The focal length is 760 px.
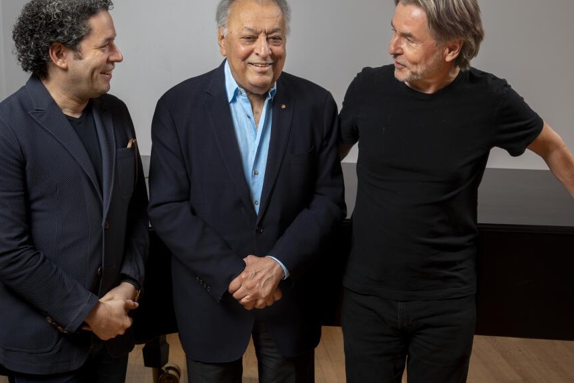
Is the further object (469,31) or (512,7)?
(512,7)

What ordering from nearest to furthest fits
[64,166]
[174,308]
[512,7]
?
[64,166], [174,308], [512,7]

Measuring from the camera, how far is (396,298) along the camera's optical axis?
1872mm

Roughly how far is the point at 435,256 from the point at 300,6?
2.88 metres

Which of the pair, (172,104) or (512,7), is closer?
(172,104)

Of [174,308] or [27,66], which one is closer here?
[27,66]

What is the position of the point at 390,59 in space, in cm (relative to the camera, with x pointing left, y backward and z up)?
(-60, -443, 77)

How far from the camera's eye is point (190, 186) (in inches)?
75.2

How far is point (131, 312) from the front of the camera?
7.10ft

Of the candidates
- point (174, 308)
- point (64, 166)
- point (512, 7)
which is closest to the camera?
point (64, 166)

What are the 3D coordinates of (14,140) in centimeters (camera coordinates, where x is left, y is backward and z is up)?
(60, -165, 11)

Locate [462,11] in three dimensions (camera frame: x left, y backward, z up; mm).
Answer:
(-406, -1765, 418)

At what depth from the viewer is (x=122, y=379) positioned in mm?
1990

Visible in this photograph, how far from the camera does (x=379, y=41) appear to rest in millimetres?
4503

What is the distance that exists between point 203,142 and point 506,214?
99 centimetres

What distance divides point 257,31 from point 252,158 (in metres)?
0.32

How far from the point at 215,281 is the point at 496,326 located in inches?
34.6

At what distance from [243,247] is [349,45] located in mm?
2830

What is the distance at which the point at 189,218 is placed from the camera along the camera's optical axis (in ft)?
6.10

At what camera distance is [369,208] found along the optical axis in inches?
75.3

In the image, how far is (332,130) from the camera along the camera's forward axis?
1988mm

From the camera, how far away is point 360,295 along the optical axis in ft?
6.29

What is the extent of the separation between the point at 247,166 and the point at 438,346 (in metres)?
0.64
